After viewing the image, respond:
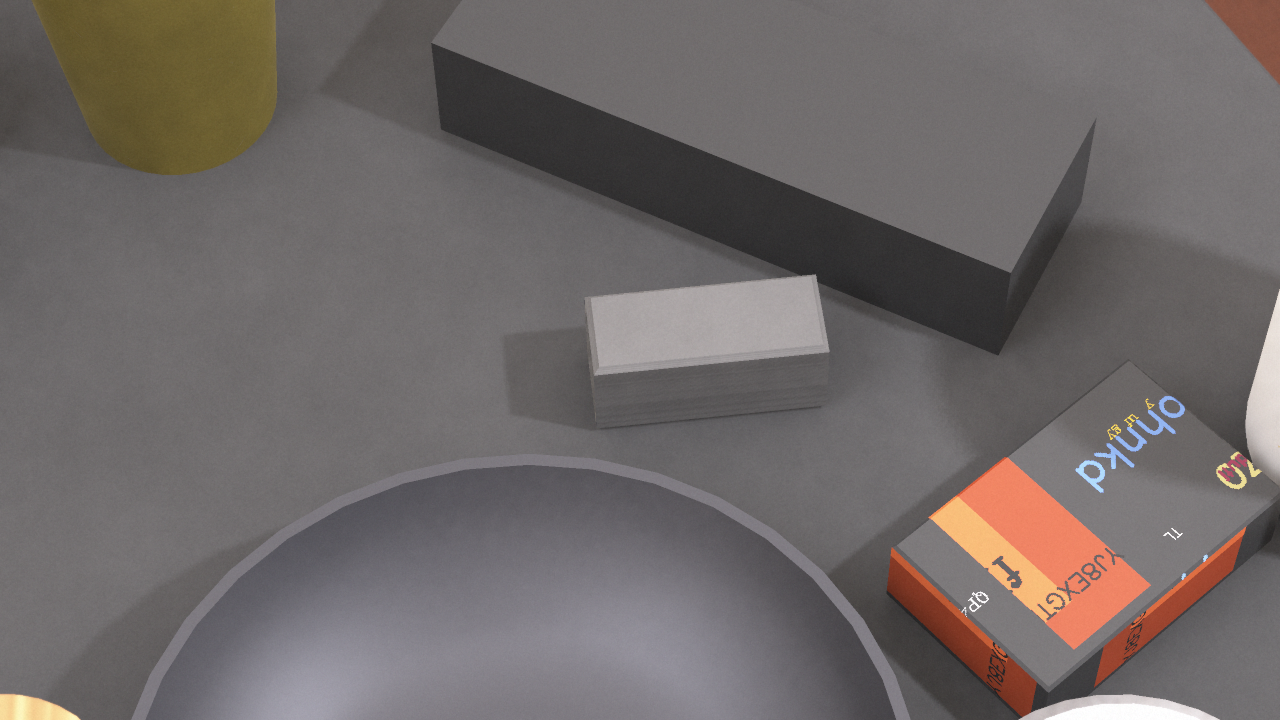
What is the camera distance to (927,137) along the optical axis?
72.7cm

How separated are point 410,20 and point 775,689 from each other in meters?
0.231

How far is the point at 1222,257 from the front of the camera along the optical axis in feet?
2.455

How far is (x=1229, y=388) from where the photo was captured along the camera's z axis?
726mm

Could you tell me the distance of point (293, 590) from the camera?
0.670m

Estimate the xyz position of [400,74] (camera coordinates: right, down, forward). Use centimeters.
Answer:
(-6.4, -7.6, 78.6)

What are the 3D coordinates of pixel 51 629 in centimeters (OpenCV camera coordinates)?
(-13.8, 6.3, 69.3)

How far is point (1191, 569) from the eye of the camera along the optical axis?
67.1 centimetres

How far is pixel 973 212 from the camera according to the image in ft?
2.341

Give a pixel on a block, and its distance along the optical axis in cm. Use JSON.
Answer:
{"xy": [783, 142], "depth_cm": 72.6}

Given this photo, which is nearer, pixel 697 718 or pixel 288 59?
pixel 697 718

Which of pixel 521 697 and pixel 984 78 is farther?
pixel 984 78

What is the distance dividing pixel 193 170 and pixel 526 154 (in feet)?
0.285

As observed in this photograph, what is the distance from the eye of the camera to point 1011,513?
680 mm

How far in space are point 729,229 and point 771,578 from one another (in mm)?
115

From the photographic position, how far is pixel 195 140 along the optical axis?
2.479 ft

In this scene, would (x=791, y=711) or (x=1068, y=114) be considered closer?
(x=791, y=711)

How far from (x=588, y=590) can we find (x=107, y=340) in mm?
146
